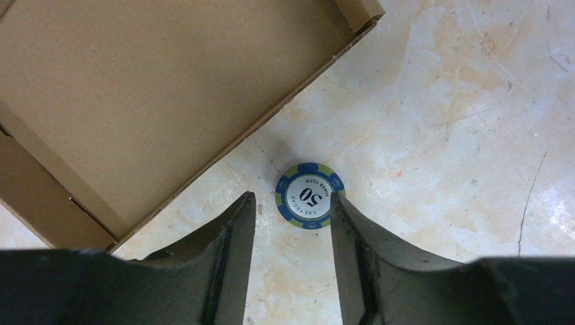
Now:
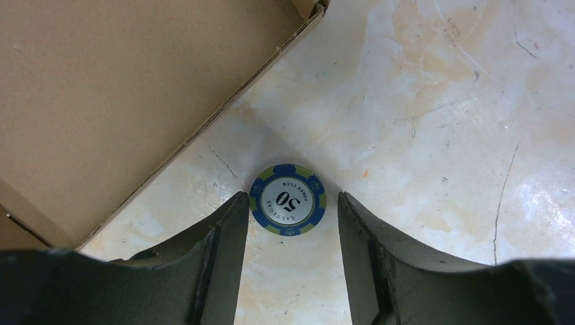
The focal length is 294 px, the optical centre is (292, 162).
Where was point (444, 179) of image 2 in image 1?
[473, 181]
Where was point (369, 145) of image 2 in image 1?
[405, 147]
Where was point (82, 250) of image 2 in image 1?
[132, 233]
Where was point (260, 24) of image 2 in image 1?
[311, 33]
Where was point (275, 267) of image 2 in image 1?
[309, 257]
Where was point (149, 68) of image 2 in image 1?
[208, 70]
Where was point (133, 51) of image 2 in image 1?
[194, 54]
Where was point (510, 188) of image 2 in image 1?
[537, 193]
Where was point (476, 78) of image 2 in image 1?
[509, 88]
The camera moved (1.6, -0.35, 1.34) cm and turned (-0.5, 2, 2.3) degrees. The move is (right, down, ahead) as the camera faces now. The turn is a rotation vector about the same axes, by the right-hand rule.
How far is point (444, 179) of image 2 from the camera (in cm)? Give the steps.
Same point in image 1: (473, 181)
Lens distortion: small
Corrected for the turn = (473, 181) rotated by (0.5, -2, -2.3) degrees = (460, 171)
Disparity in x = 460 - 444 = 16 px
Pixels from centre = 460 - 292 = 168 px
Depth = (focal length · move right - pixels from centre · move ahead) / disparity = (294 · 1.6 - 168 · 1.34) / 16 = (470.4 - 225.12) / 16 = 245.28 / 16 = 15.3 cm
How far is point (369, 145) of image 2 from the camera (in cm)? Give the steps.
Same point in image 1: (405, 147)
Lens distortion: small
Corrected for the turn = (405, 147) rotated by (0.5, -2, -2.3) degrees = (393, 140)
Disparity in x = 393 - 369 = 24 px
Pixels from centre = 393 - 292 = 101 px
Depth = (focal length · move right - pixels from centre · move ahead) / disparity = (294 · 1.6 - 101 · 1.34) / 24 = (470.4 - 135.34) / 24 = 335.06 / 24 = 14.0 cm
